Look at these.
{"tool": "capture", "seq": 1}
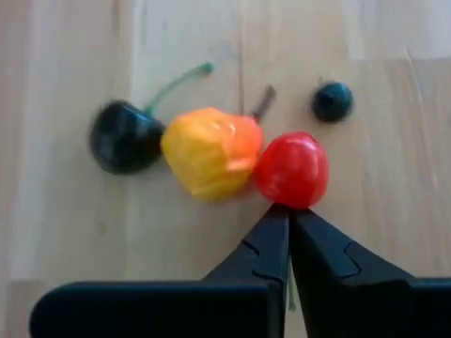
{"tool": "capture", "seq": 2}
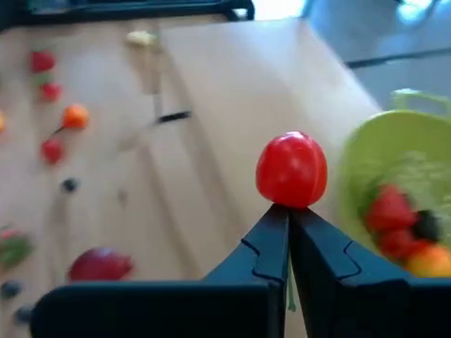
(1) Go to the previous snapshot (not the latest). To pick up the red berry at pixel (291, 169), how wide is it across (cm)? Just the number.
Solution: 2.5
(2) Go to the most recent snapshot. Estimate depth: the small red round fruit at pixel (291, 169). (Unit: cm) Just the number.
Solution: 10.0
